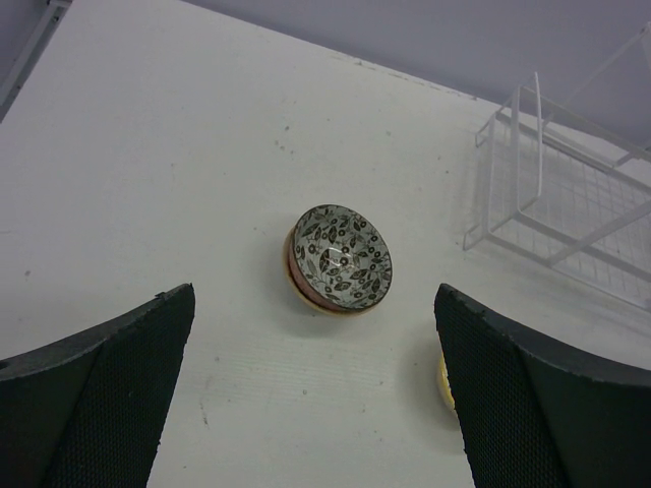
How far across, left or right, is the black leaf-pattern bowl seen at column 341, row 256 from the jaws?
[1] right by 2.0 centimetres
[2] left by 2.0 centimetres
[1]
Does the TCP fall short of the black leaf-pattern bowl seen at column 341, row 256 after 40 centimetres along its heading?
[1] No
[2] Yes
[1]
